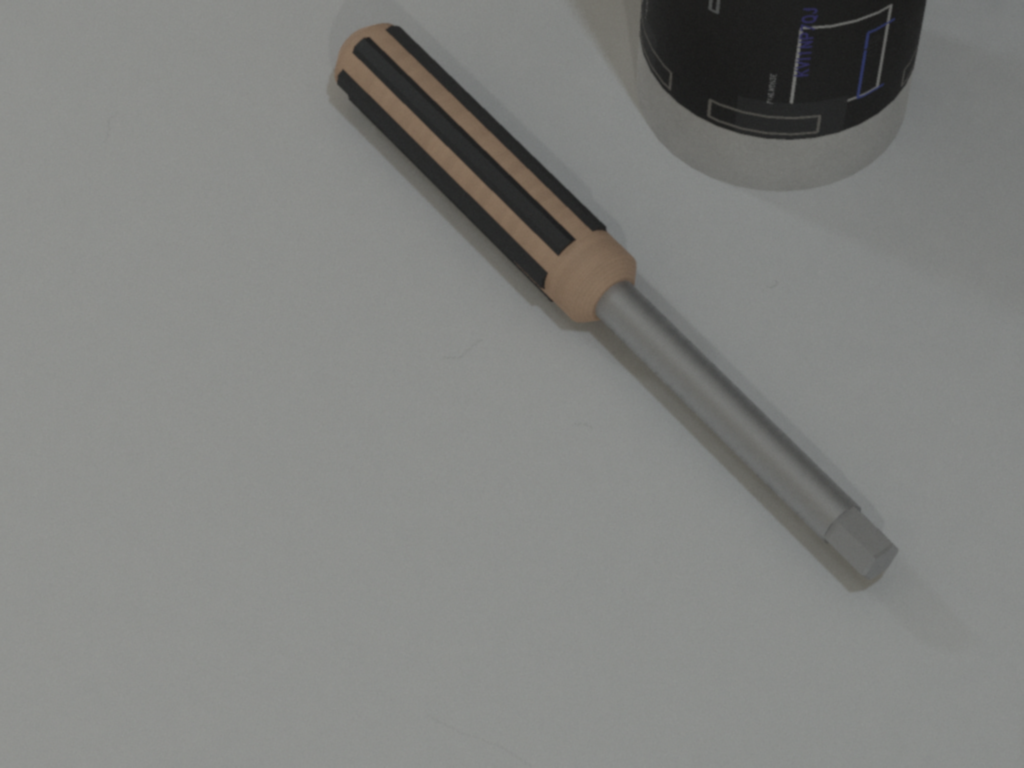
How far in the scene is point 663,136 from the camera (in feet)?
1.870

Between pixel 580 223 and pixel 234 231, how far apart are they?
0.219 ft

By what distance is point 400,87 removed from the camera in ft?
1.830

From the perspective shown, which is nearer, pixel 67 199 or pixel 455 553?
pixel 455 553

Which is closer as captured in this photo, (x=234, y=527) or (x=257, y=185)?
(x=234, y=527)

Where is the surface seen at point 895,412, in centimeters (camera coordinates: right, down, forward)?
(6.9, 0.5, 53.6)

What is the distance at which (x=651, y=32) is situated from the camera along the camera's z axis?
0.556 metres

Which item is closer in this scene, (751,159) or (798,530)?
(798,530)

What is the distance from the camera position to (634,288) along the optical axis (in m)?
0.536

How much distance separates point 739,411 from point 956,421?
0.043 meters

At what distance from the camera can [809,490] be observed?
51.0 cm

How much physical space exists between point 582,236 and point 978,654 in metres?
0.103

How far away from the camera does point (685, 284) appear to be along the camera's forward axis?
552 millimetres

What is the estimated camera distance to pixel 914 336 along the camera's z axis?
546 mm

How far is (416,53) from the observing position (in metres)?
0.563

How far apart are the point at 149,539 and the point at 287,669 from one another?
0.036 m

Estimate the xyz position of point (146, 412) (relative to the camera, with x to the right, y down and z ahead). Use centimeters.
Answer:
(-6.5, 0.5, 53.3)
